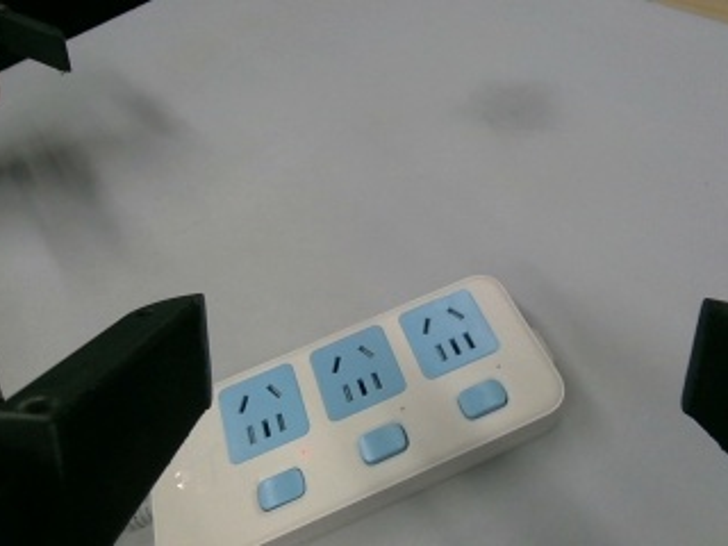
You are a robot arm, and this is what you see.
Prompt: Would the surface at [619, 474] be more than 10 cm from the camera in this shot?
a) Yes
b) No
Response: a

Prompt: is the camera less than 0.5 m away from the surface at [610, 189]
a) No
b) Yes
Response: b

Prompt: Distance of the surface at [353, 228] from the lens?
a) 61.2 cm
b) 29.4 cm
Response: b

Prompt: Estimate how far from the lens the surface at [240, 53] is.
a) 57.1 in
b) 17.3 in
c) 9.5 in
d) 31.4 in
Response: b

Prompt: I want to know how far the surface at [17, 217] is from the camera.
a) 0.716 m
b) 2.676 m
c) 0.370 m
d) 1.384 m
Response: c

